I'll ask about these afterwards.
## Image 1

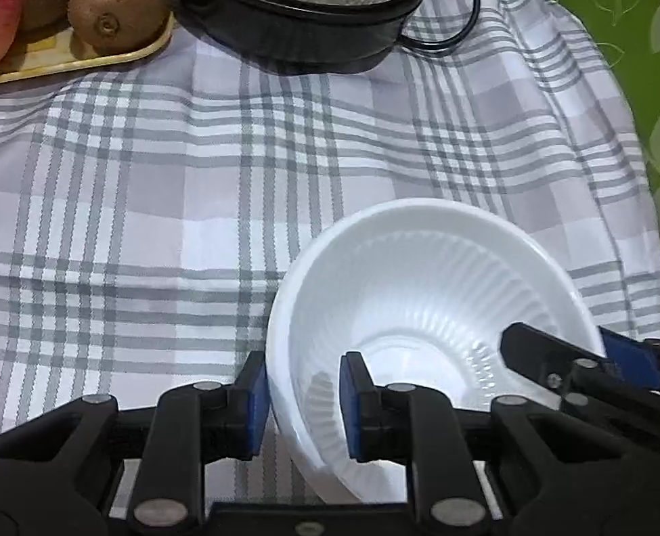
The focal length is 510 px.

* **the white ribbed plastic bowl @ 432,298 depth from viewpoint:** 0.20 m
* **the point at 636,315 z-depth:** 0.28 m
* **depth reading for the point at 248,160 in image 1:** 0.24 m
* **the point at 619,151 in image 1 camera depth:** 0.30 m
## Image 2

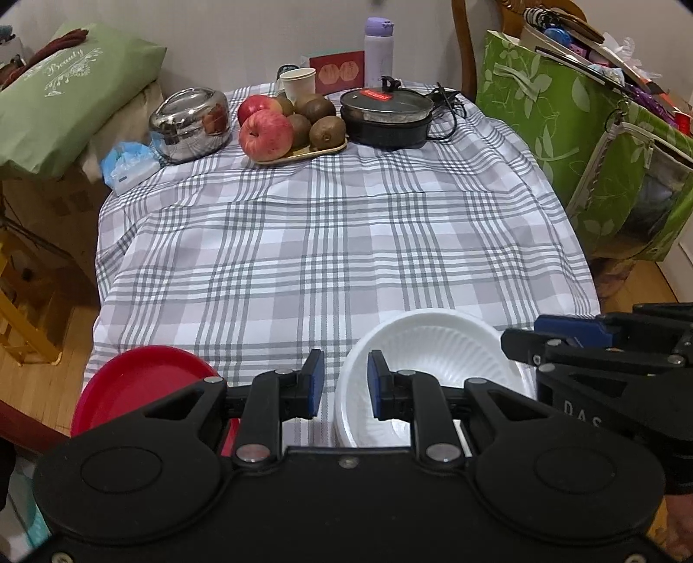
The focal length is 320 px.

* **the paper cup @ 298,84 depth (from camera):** 0.56 m
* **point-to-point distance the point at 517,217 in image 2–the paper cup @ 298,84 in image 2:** 0.49 m
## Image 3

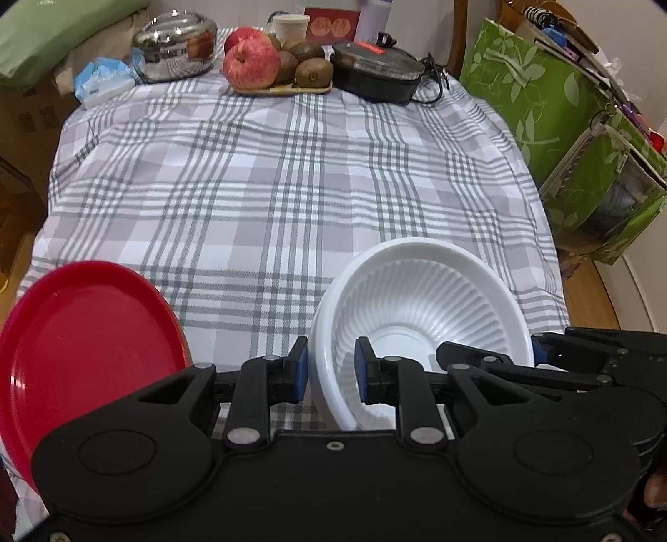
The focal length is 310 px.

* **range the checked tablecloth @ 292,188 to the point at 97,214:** 0.21 m
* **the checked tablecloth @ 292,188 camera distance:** 0.30 m
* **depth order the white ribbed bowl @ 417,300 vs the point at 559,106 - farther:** the point at 559,106
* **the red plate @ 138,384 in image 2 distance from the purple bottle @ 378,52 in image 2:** 0.78 m
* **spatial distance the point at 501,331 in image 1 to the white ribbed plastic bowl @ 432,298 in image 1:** 0.03 m
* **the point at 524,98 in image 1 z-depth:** 0.29 m
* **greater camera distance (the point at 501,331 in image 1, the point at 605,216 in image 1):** the point at 605,216 in image 1
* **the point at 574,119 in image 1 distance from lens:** 0.33 m
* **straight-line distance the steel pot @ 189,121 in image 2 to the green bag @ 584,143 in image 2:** 0.64 m
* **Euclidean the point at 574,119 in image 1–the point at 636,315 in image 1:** 0.15 m
